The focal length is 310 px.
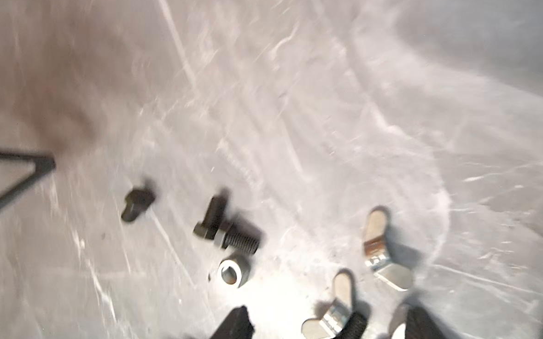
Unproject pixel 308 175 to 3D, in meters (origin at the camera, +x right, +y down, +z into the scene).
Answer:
(0.032, 0.004, 0.254)

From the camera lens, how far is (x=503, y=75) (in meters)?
0.183

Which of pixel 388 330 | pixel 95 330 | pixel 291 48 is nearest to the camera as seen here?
pixel 388 330

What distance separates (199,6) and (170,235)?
206mm

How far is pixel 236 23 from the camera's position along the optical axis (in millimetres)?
281

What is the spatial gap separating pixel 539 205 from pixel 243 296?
240 millimetres

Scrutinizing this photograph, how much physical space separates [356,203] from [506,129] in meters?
0.117

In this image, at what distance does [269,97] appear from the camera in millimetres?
268

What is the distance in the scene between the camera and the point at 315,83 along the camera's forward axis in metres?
0.248

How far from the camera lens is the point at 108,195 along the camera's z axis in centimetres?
36.2

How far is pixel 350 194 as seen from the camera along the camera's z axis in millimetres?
238

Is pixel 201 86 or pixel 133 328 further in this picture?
pixel 133 328

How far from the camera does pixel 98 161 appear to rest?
1.203ft

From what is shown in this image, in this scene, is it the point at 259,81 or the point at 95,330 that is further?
the point at 95,330

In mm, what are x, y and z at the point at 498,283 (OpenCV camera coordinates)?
(154, 73, 191)

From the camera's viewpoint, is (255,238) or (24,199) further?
(24,199)

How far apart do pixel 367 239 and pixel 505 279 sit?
0.095 metres

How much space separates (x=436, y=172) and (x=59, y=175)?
39.8cm

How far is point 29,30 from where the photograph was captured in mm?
415

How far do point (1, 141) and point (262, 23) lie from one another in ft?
1.218

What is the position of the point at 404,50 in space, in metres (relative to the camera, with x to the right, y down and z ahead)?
(0.100, -0.084, 0.214)

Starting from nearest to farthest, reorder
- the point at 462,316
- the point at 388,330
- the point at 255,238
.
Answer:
the point at 462,316
the point at 388,330
the point at 255,238

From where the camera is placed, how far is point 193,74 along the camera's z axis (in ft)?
1.002
